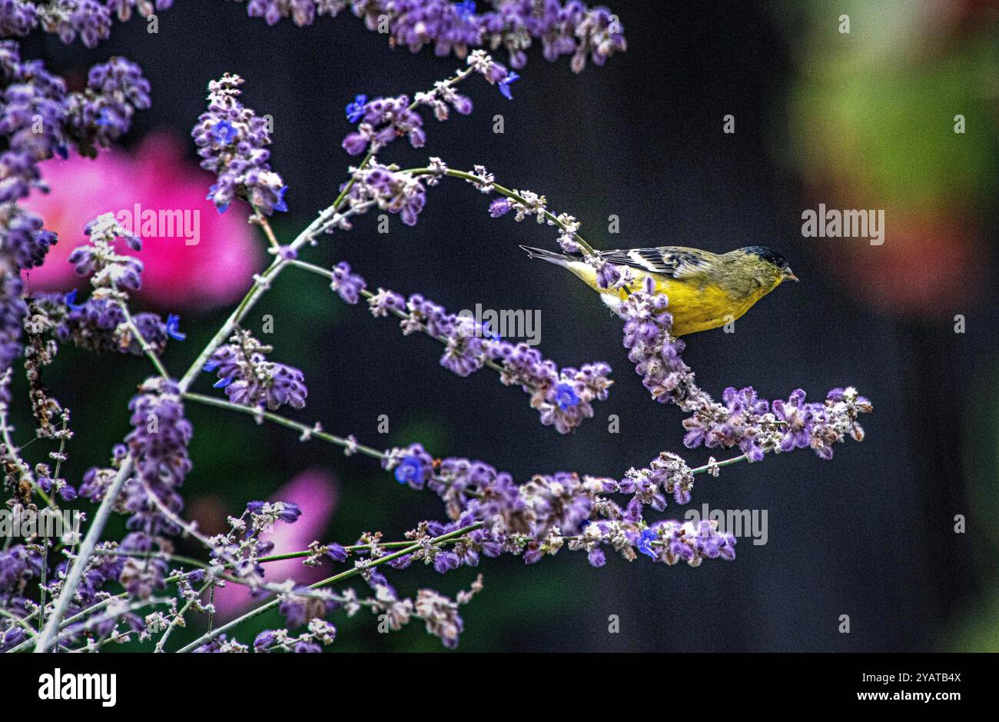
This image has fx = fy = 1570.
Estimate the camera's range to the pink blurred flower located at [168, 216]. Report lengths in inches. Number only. 28.2
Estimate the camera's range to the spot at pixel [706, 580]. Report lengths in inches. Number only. 33.6
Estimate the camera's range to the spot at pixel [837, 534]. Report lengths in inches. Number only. 33.3
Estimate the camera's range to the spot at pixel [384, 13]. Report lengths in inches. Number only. 18.1
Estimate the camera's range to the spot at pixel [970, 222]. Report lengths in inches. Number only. 31.1
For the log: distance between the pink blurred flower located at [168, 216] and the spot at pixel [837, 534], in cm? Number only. 39.3
